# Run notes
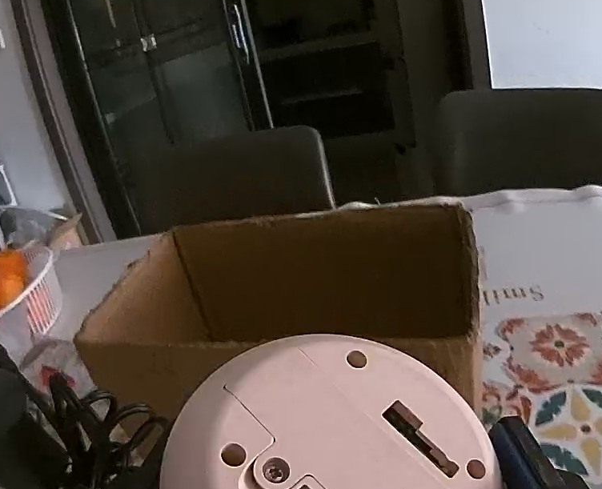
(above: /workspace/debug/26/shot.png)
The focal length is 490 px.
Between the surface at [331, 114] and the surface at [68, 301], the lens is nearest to the surface at [68, 301].
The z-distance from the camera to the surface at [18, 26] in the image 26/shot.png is 1.5 meters.
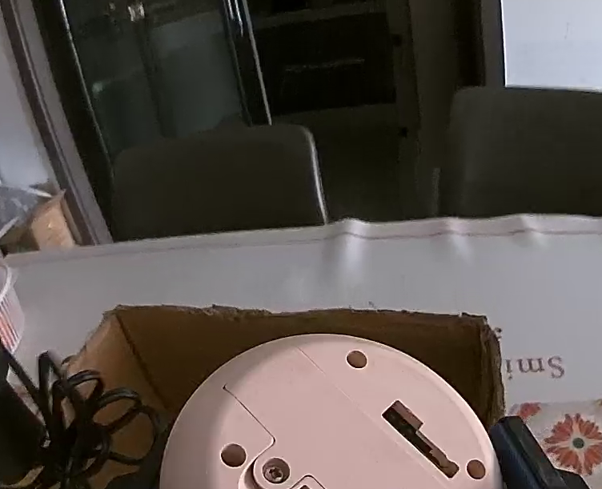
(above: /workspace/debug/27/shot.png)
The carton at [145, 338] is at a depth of 0.3 meters.
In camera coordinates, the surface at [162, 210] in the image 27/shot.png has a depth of 0.7 meters.
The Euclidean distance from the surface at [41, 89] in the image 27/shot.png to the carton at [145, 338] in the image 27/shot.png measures 1.6 meters.
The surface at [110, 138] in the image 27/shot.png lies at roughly 1.7 meters from the camera.
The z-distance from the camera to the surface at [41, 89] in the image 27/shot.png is 1.5 meters.
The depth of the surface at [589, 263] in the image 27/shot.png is 0.5 meters.
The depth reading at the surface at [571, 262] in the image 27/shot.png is 0.5 meters.
